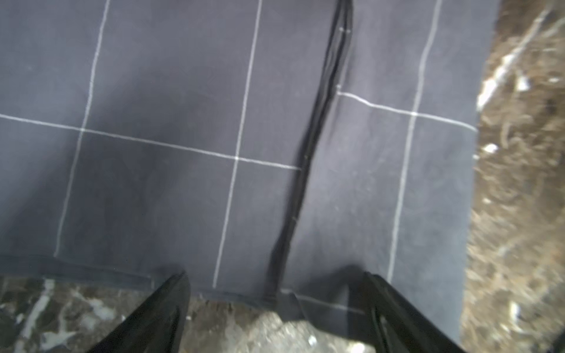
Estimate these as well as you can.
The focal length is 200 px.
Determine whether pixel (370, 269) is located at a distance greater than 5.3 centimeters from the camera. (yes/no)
yes

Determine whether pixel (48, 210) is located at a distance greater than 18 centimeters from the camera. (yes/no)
no

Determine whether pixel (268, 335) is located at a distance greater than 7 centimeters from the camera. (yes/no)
yes

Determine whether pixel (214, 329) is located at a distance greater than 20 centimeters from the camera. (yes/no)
no

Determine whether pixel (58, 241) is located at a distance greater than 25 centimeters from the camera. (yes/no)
no

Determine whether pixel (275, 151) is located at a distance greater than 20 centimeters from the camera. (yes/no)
no

